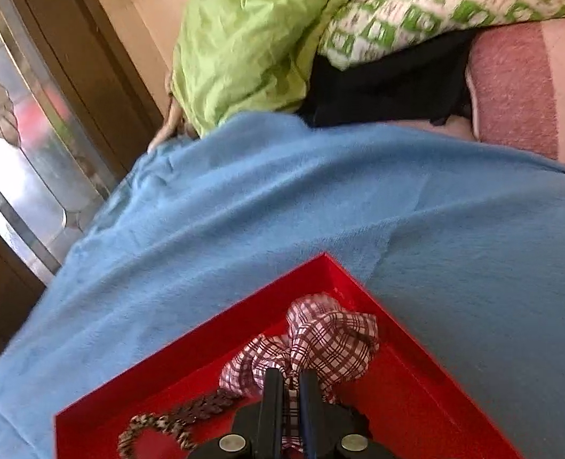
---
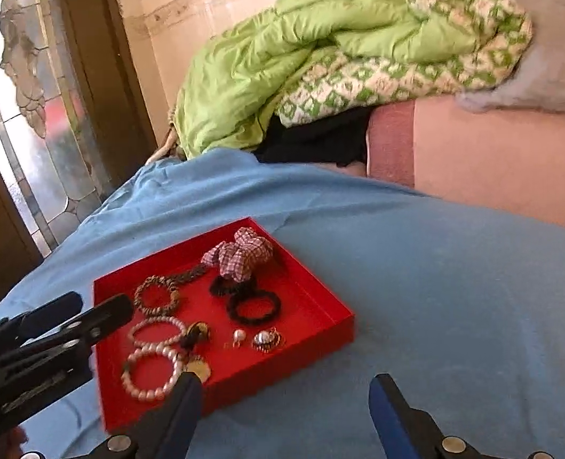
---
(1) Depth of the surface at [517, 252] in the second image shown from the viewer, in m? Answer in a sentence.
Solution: The scene depth at the surface at [517, 252] in the second image shown is 0.365 m.
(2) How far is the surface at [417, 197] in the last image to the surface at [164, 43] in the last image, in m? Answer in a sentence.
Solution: The straight-line distance between the surface at [417, 197] in the last image and the surface at [164, 43] in the last image is 1.065 m.
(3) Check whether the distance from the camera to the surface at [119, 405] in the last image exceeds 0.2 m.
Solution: yes
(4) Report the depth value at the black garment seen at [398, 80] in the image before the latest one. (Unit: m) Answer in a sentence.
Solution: From the lens, the black garment seen at [398, 80] in the image before the latest one is about 0.389 m away.
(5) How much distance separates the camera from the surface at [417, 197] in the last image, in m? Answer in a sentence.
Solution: The distance between the lens and the surface at [417, 197] in the last image is 0.539 m.
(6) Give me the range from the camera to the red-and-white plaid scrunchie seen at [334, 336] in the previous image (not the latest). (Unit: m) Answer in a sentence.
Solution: Measured from the camera, the red-and-white plaid scrunchie seen at [334, 336] in the previous image (not the latest) is 0.134 m away.
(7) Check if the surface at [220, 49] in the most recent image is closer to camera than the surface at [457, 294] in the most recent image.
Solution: no
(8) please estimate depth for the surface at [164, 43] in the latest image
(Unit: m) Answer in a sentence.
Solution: The surface at [164, 43] in the latest image lies at roughly 1.039 m from the camera.
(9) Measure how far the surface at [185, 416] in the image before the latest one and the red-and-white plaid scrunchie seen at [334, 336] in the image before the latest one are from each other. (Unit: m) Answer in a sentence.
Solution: The direct distance between the surface at [185, 416] in the image before the latest one and the red-and-white plaid scrunchie seen at [334, 336] in the image before the latest one works out to 0.111 m.
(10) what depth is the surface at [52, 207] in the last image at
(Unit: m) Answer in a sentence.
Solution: From where the picture was taken, the surface at [52, 207] in the last image is about 0.869 m away.
